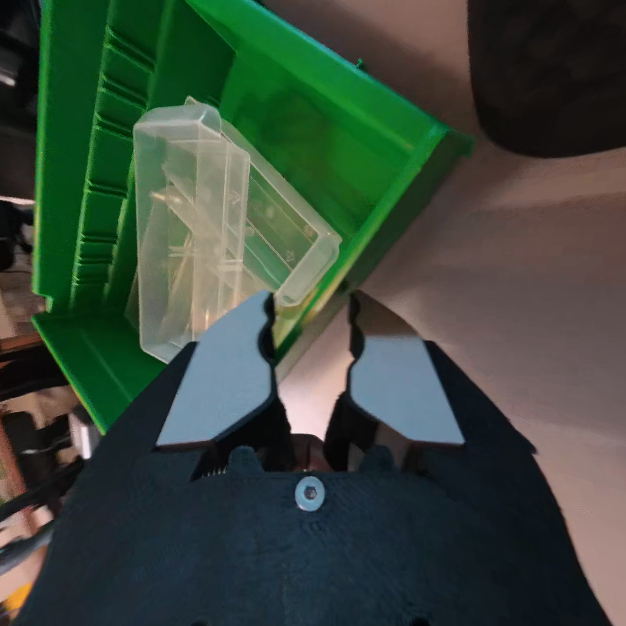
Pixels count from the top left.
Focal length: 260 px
Prompt: please estimate depth for the spot at (548, 407)
Measure in cm. Number only.
Response: 14.7

Prompt: Checking: how far is the spot at (289, 365) from my camera right now? Measure in cm. Number only.
Response: 19.8

Prompt: From the camera's point of view, is the spot at (535, 64) more than 20 cm away?
Response: no

